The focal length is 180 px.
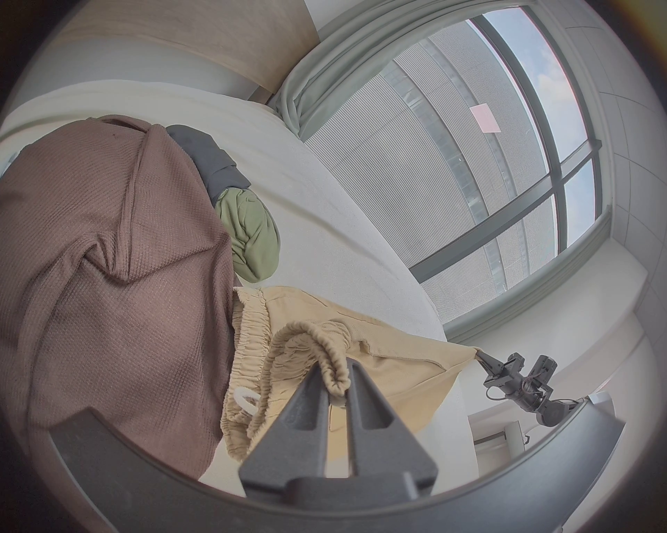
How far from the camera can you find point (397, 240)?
1349 mm

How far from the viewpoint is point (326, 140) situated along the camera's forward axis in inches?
38.80

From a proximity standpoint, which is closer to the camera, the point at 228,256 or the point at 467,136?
the point at 228,256

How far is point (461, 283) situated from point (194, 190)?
6.004 ft

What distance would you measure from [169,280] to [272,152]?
1.635 feet

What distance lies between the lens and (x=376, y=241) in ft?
2.730

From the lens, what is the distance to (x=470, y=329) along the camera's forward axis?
1.485 m

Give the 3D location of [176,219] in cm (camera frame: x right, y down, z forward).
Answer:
(-14.1, -4.2, 12.7)

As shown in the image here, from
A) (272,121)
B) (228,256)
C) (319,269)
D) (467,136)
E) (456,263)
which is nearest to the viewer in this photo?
(228,256)

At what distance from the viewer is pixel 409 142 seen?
94.8 cm

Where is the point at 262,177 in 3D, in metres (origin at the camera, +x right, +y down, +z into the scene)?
(-0.150, -0.188, 0.342)

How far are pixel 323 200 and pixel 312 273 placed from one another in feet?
1.135

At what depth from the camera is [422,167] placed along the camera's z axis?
102.2 centimetres

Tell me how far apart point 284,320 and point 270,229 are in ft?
0.410

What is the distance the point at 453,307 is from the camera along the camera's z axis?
155.2 cm

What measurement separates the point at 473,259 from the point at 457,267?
6.16 inches

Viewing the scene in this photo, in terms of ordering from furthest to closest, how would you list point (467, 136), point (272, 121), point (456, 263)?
1. point (456, 263)
2. point (467, 136)
3. point (272, 121)

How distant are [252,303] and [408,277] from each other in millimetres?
1103

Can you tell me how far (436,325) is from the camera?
1067 millimetres

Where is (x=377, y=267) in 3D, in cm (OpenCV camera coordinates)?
(16.0, 0.3, 64.7)

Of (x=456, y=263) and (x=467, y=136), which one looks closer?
(x=467, y=136)

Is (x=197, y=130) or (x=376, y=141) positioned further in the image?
(x=376, y=141)

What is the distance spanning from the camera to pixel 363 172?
1084mm
